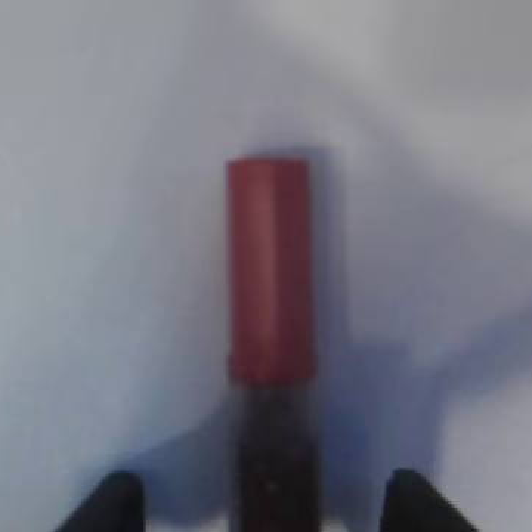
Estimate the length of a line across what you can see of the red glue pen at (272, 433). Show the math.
Real span ≈ 1.1 cm
Opposite edges: (238, 434), (314, 433)
Span in the image = √((314 - 238)² + (434 - 433)²) = 76 px
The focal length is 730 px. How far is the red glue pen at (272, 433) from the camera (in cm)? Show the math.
Distance from the camera = focal length · real span / span in the image = 730 · 1.1 / 76 = 10.6 cm
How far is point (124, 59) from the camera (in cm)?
10.2
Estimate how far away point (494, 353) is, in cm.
11.8
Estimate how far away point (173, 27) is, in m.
0.101
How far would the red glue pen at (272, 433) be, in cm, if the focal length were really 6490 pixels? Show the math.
Distance from the camera = focal length · real span / span in the image = 6490 · 1.1 / 76 = 93.9 cm
